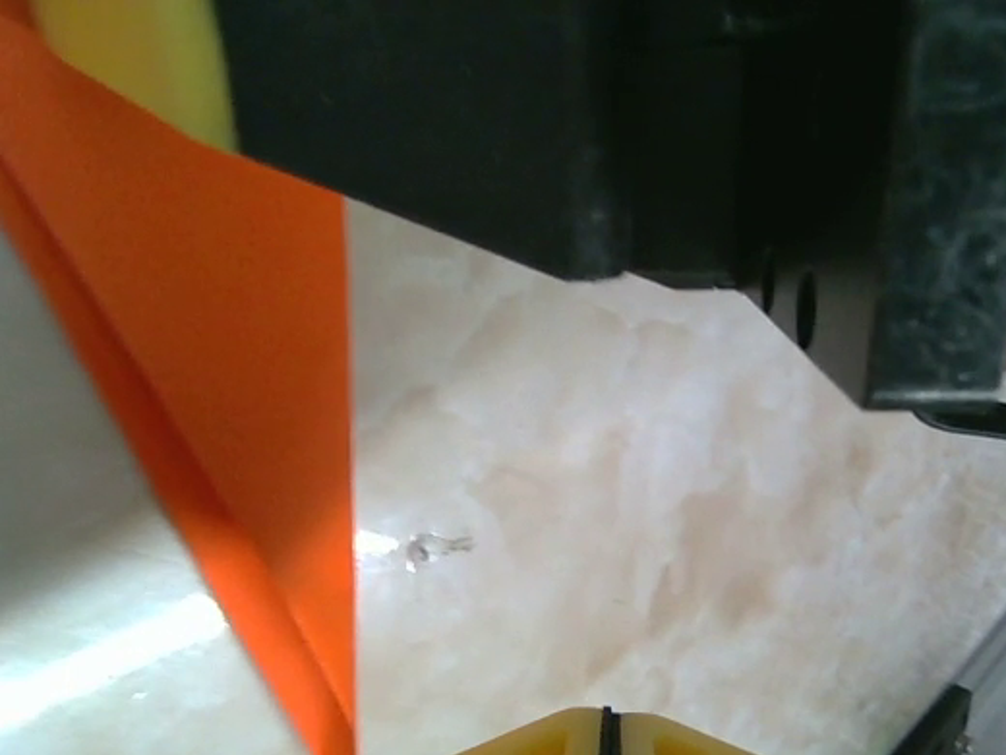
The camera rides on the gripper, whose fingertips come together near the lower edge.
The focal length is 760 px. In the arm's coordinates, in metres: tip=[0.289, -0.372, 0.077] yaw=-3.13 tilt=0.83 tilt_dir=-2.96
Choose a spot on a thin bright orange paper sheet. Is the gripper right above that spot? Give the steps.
Thin bright orange paper sheet: at (190, 270)
Spot straight below the gripper: (357, 589)
Error right in the picture ≈ -0.019 m
Error up in the picture ≈ 0.055 m
Picture right, in the arm's axes = (cos(yaw), sin(yaw)) = (cos(-3.13), sin(-3.13)) = (-1.000, -0.012)
Picture up, in the arm's axes = (-sin(yaw), cos(yaw)) = (0.012, -1.000)
Move = error right × picture right + error up × picture up = -0.019 × (-1.000, -0.012) + 0.055 × (0.012, -1.000) = (0.020, -0.055) m
Target = tip + move = (0.289, -0.372) + (0.020, -0.055) = (0.309, -0.427) m
Length of the move = √(0.020² + (-0.055)²) = 0.059 m
Lined up (within 0.02 m)? 0.059 ≥ 0.02, so no
